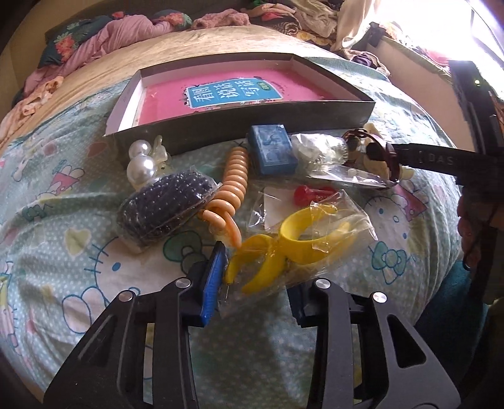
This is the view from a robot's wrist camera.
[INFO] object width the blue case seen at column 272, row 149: 3.2 cm
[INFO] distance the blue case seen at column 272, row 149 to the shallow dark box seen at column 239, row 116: 4.2 cm
